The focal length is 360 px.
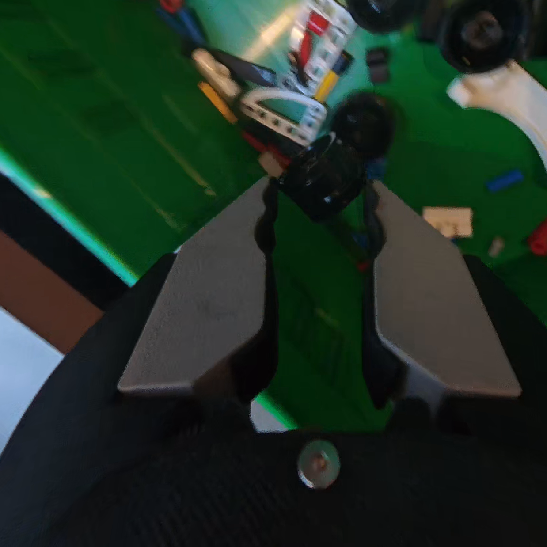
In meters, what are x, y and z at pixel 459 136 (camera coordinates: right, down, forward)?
(0.089, -0.065, 0.150)

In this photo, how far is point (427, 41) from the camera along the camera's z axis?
0.125 m

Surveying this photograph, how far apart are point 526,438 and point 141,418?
62mm

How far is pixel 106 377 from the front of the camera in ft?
0.242

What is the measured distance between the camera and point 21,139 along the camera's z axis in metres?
0.113

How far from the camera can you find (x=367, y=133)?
5.99 inches

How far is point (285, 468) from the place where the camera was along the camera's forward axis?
0.055 m

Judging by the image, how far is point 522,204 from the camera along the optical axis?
0.524 ft

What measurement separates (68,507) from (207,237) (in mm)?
62

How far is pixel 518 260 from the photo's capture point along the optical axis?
175 mm

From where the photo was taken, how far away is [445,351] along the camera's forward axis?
6.9 centimetres

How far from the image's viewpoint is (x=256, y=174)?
0.182 meters

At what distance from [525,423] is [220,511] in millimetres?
48

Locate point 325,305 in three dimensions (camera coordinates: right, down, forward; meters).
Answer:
(0.028, 0.014, 0.181)

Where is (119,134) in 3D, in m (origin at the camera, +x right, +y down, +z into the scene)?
(-0.057, -0.053, 0.135)
